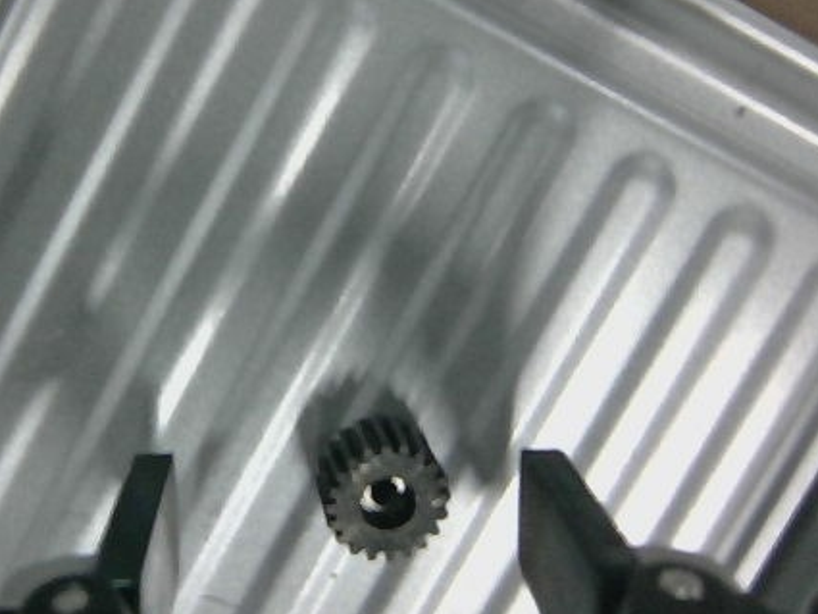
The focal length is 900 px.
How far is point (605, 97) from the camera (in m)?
0.15
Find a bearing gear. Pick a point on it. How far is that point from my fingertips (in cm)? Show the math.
Where the fingertips would meet: pixel (344, 497), depth ~ 16.0 cm
Bearing gear: pixel (383, 491), depth ~ 15.2 cm
Ahead = object depth - fingertip depth = 15.2 - 16.0 = -0.8 cm
Right of the fingertips ~ 0.6 cm
Down from the fingertips ~ -0.4 cm
Total distance = sqrt(ahead**2 + right**2 + down**2) = sqrt((-0.8)**2 + 0.6**2 + (-0.4)**2) = 1.1 cm
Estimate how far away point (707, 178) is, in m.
0.16
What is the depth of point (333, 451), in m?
0.15
